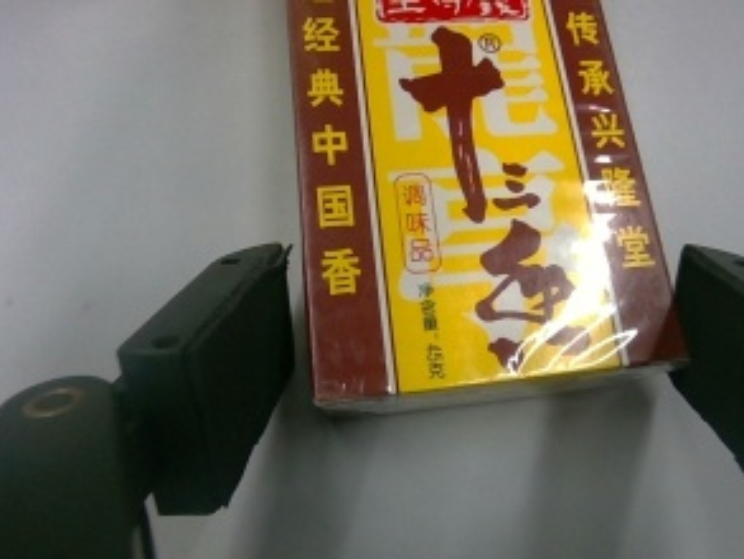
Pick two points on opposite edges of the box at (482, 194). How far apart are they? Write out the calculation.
Actual span ≈ 5.8 cm
Endpoints: (304, 209), (643, 182)
Apparent span = √((643 − 304)² + (209 − 182)²) = 340 px
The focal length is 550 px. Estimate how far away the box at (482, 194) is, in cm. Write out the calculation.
Distance from the camera = focal length × actual span ÷ apparent span = 550 × 5.8 ÷ 340 = 9.4 cm
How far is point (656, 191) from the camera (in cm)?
12.3
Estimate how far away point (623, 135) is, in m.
0.098
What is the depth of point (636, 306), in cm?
9.0
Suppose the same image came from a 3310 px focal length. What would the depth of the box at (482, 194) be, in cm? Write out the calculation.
Distance from the camera = focal length × actual span ÷ apparent span = 3310 × 5.8 ÷ 340 = 56.5 cm
